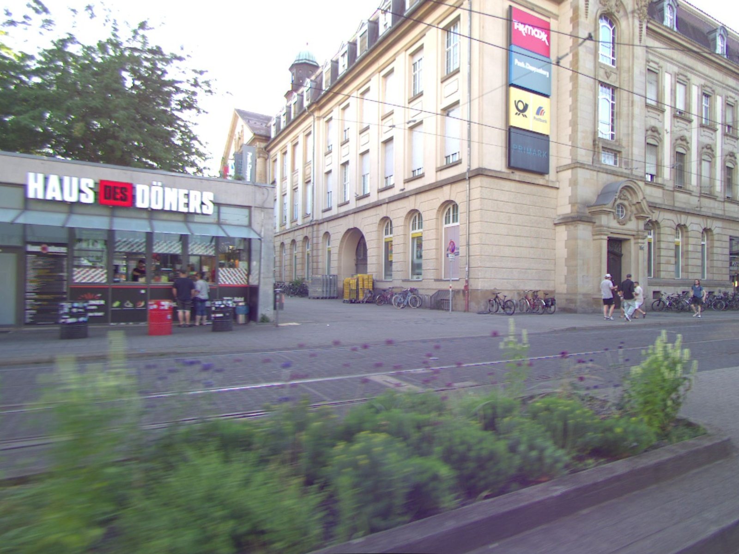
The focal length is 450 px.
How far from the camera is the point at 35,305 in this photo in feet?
43.3

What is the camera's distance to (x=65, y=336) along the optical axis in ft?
35.3

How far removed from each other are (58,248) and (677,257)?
34.6 m

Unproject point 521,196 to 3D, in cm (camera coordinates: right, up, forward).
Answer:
(809, 410, 2384)

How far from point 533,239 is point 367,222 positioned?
12.3 meters

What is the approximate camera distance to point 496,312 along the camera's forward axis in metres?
18.9

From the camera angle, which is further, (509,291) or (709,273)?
(709,273)

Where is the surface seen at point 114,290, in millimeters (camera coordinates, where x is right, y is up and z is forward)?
(-7720, -383, 14127)

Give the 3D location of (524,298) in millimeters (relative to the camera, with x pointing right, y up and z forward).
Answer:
(8010, -1040, 23094)

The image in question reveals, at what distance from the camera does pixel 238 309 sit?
15.4m

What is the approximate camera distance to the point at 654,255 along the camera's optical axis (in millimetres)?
28670

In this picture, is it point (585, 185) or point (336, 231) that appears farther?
point (336, 231)

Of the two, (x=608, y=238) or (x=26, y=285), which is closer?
(x=26, y=285)

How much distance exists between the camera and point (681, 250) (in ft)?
99.4

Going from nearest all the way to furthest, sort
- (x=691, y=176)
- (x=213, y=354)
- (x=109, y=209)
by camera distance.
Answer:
(x=213, y=354)
(x=109, y=209)
(x=691, y=176)

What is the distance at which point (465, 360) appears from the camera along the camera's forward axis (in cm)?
790

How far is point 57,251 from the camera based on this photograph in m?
13.5

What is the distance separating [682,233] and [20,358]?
3552 cm

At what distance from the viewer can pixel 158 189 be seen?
14.5m

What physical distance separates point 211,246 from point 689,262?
31123 mm

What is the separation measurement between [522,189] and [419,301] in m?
8.08

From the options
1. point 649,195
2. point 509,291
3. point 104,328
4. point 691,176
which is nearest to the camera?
point 104,328

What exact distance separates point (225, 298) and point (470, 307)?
12.8m
